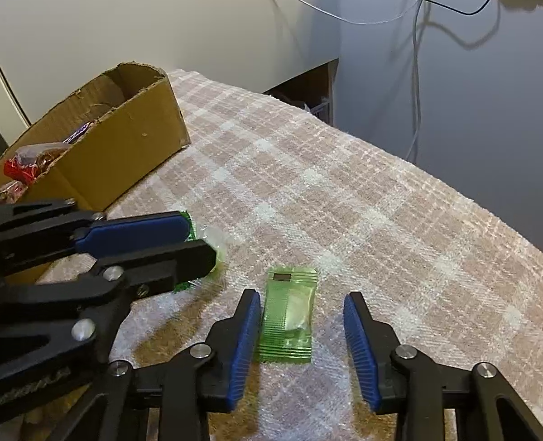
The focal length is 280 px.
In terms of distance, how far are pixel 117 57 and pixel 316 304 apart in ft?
1.298

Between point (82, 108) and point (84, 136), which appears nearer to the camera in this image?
point (84, 136)

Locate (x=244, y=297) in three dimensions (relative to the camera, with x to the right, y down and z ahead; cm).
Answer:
(-1.2, 3.2, 11.4)

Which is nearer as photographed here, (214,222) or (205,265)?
(205,265)

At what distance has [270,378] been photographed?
109 millimetres

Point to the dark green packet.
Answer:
(191,235)

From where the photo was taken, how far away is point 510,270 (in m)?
0.111

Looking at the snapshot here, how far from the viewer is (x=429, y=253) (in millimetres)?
129

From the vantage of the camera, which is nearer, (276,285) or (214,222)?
(276,285)

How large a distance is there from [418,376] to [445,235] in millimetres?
101

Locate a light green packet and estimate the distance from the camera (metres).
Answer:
[288,316], 0.122 metres

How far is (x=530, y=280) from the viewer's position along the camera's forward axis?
10.3 centimetres

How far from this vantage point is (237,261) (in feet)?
0.484

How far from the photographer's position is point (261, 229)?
15.7 centimetres

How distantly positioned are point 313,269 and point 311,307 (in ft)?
0.068

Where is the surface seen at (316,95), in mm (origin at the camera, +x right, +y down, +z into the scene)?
(113, -329, 670)

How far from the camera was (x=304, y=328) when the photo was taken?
0.386 ft

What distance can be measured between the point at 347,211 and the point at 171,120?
14.6 cm

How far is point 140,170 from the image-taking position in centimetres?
19.7
